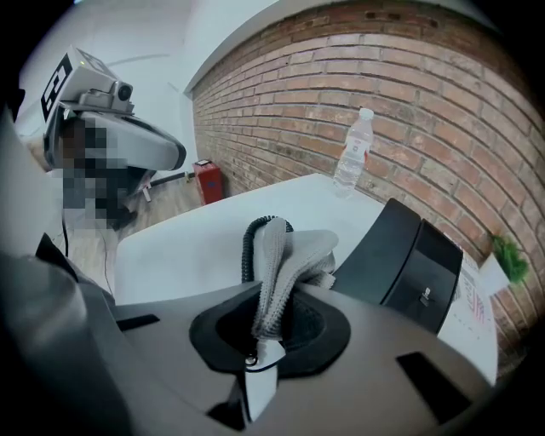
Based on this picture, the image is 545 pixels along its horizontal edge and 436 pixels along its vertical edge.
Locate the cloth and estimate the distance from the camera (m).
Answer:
(280,264), 0.097 m

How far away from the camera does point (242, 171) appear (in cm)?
92.9

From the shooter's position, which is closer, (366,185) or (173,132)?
(366,185)

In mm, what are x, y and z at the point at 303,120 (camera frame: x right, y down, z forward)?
(116, -385, 433)

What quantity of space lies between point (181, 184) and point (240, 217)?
235.7 cm

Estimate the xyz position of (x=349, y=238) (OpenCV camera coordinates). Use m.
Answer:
(0.136, 0.039, 0.213)

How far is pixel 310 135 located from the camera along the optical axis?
44.1cm

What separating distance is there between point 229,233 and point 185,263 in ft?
0.253

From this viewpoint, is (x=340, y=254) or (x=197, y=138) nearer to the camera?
(x=340, y=254)

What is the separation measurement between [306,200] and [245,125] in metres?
0.720

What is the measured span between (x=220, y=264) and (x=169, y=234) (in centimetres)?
10.9

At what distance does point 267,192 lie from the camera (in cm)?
30.6

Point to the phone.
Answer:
(426,295)

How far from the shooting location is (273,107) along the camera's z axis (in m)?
0.503

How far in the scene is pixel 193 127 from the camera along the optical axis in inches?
64.64

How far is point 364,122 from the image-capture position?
0.213m

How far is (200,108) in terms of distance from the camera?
1.191m

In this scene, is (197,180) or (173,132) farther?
(173,132)

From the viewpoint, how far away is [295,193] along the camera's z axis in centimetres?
31.9

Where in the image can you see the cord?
(248, 248)
